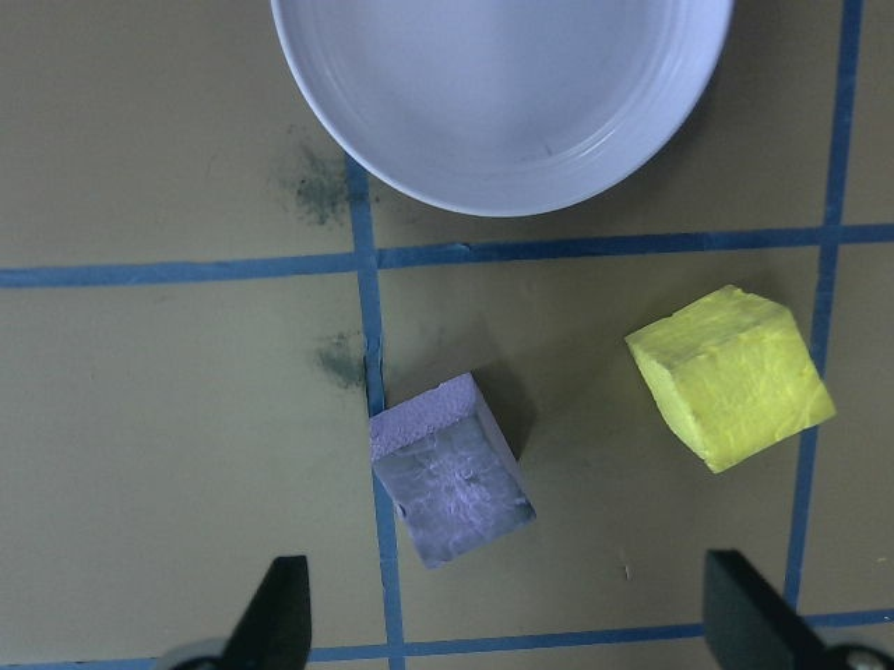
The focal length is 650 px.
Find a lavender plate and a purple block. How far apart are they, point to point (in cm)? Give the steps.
Lavender plate: at (503, 99), depth ~ 30.7 cm
Purple block: at (450, 469), depth ~ 29.5 cm
Gap across the image ~ 17.5 cm
Depth gap = 30.7 - 29.5 = 1.2 cm
Total distance = sqrt(gap across the image**2 + depth gap**2) = sqrt(17.5**2 + 1.2**2) = 17.5 cm
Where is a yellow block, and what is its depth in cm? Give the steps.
Position in the image: (729, 376)
Edges: (695, 301), (766, 447)
Apparent span = sqrt((766 - 695)**2 + (447 - 301)**2) = 162 px
Actual span ~ 7.9 cm
Distance from the camera = focal length * actual span / apparent span = 650 * 7.9 / 162 = 31.7 cm
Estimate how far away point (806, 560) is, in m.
0.383
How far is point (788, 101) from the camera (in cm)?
31.6
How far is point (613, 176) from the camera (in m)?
0.297
